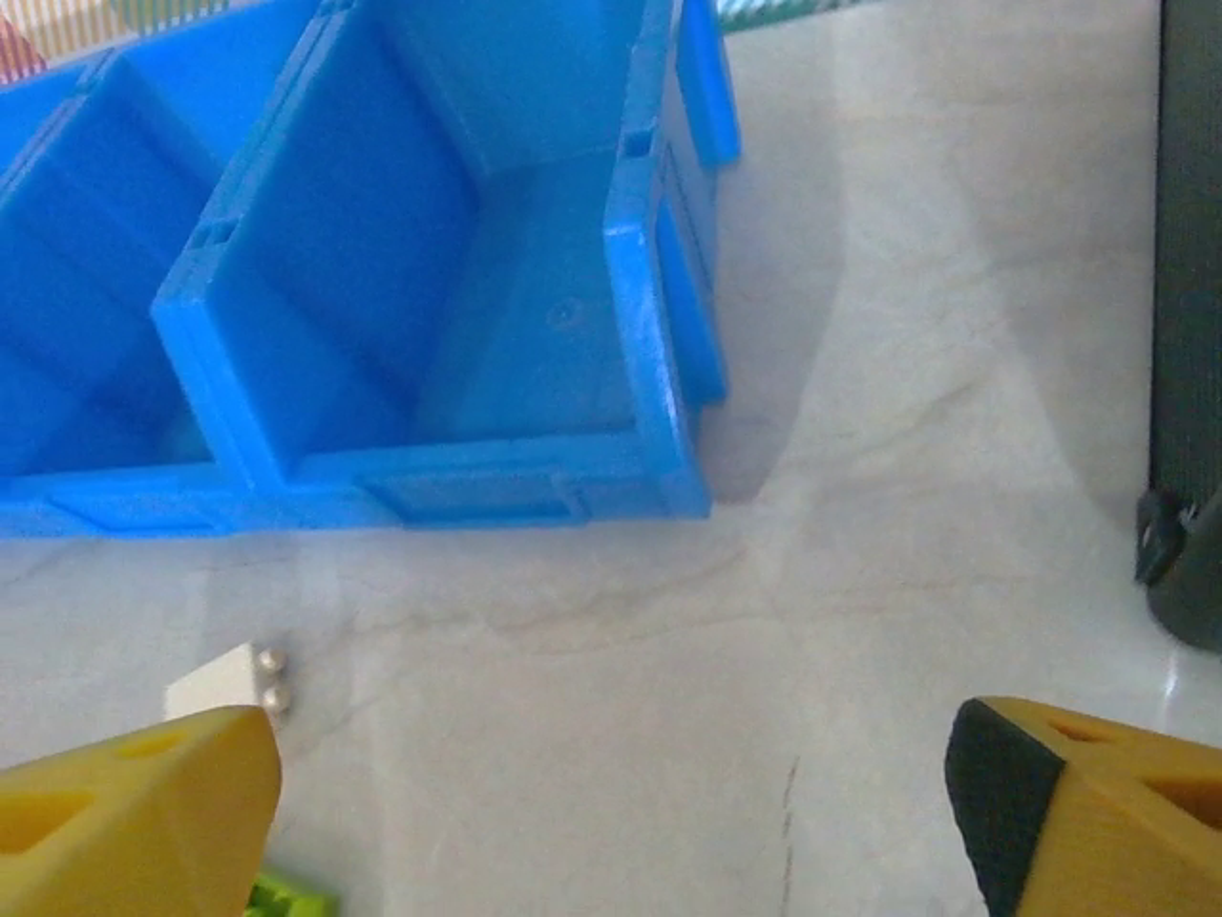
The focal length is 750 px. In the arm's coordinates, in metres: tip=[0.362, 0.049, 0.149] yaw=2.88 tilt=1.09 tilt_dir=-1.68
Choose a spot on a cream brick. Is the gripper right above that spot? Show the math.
Cream brick: at (220, 681)
Spot straight below the gripper: (763, 869)
Offset right in the image ~ -0.188 m
Offset up in the image ~ 0.067 m
Image right, in the arm's axes = (cos(yaw), sin(yaw)) = (cos(2.88), sin(2.88)) = (-0.966, 0.259)
Image up, in the arm's axes = (-sin(yaw), cos(yaw)) = (-0.259, -0.966)
Move = offset right * image right + offset up * image up = -0.188 * (-0.966, 0.259) + 0.067 * (-0.259, -0.966) = (0.164, -0.113) m
Goal = tip + move = (0.362, 0.049) + (0.164, -0.113) = (0.526, -0.064) m
Distance to move = sqrt(0.164**2 + (-0.113)**2) = 0.199 m
Lined up (within 0.02 m)? 0.199 >= 0.02, so no
